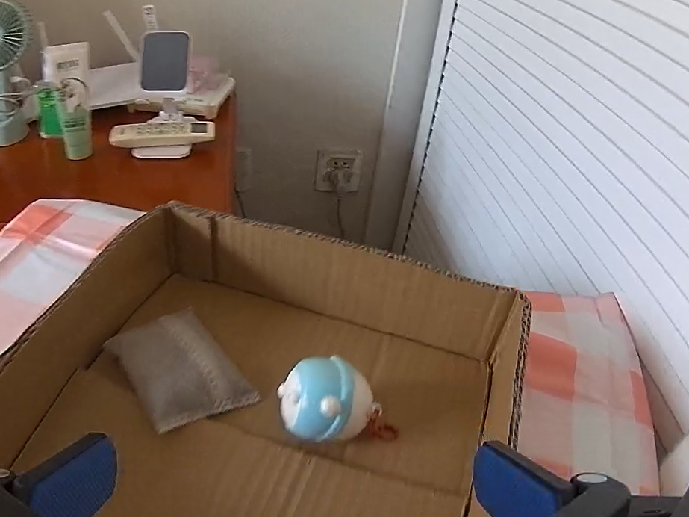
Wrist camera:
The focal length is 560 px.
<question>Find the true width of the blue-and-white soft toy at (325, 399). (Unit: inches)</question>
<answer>1.9 in</answer>
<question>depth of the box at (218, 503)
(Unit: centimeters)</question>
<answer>27.2 cm</answer>
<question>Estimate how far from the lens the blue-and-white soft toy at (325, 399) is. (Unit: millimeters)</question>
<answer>279 mm</answer>
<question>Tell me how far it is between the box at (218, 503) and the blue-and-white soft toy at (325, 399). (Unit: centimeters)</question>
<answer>7.7 cm</answer>
